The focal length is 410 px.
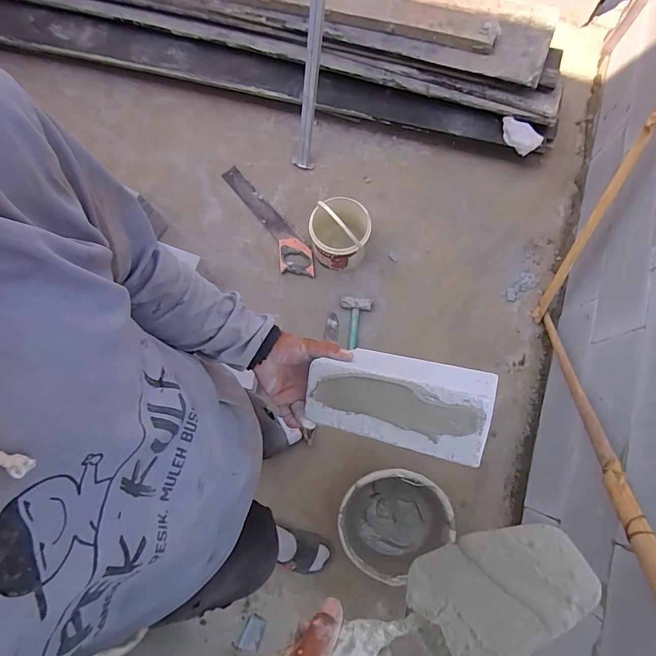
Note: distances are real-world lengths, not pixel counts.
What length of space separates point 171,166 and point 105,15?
73.2cm

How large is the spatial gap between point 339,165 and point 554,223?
0.804 metres

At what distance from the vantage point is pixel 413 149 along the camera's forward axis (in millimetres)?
1544

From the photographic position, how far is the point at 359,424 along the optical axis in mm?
454

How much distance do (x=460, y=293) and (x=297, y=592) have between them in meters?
1.049

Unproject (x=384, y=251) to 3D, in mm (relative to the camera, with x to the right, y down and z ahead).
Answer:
(198, -270, 1435)

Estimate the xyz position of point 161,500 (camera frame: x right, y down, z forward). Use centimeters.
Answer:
(-13.4, 13.9, 32.9)

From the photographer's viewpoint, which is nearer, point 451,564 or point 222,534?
point 451,564

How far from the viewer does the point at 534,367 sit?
1.329m

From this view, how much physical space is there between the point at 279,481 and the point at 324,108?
1.314m

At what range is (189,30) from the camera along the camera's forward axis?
1575mm

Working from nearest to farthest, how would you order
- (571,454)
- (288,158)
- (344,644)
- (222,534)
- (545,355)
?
(344,644), (222,534), (571,454), (545,355), (288,158)

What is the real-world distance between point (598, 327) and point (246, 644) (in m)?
1.311

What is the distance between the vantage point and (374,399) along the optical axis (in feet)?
1.456

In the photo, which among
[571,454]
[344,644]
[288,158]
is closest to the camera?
[344,644]

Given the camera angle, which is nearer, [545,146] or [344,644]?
[344,644]

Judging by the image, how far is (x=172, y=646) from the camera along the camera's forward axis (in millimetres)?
1132

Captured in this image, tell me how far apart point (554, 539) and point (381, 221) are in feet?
4.187

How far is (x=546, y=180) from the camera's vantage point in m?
1.525

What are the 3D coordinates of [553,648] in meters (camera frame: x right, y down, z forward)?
(0.514, 0.729, 0.926)

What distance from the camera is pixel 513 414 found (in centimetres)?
129.5

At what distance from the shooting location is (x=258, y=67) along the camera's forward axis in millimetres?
1490

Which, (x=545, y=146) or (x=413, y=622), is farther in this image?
(x=545, y=146)
